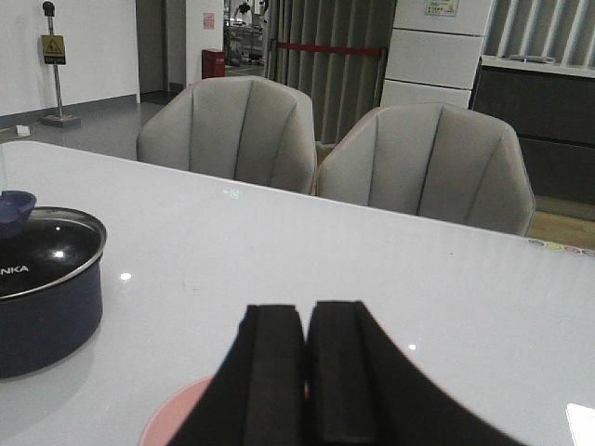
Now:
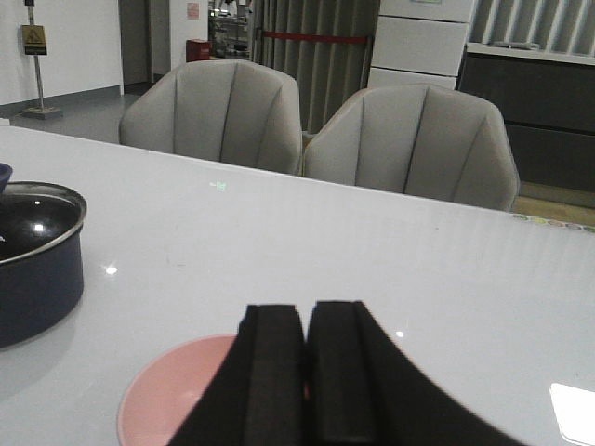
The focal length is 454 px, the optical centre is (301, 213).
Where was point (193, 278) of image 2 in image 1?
[208, 303]
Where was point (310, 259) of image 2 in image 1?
[323, 284]
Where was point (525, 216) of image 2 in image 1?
[541, 242]
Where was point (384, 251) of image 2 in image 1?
[398, 276]
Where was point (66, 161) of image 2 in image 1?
[85, 178]
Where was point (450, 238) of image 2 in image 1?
[464, 263]
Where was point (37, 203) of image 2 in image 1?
[58, 228]
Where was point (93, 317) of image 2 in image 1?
[111, 343]
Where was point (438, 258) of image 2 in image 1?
[452, 285]
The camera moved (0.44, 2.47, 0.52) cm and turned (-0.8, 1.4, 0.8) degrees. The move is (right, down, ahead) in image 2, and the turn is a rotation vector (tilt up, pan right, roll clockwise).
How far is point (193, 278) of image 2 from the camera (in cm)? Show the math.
In image 1: (208, 303)
Lens distortion: small
Corrected for the turn = (208, 303) rotated by (0.8, -1.4, -0.8) degrees = (198, 298)
Shift in y = 298 - 278 = 20 px
Pixels from centre = 298 - 213 = 85 px
Depth = (focal length * move down - pixels from centre * move ahead) / shift = (454 * 2.47 - 85 * 0.52) / 20 = (1121.38 - 44.2) / 20 = 1077.18 / 20 = 53.9 cm
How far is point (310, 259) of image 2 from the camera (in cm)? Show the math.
In image 1: (323, 284)
Lens distortion: small
Corrected for the turn = (323, 284) rotated by (0.8, -1.4, -0.8) degrees = (313, 277)
Shift in y = 277 - 259 = 18 px
Pixels from centre = 277 - 213 = 64 px
Depth = (focal length * move down - pixels from centre * move ahead) / shift = (454 * 2.47 - 64 * 0.52) / 18 = (1121.38 - 33.28) / 18 = 1088.1 / 18 = 60.4 cm
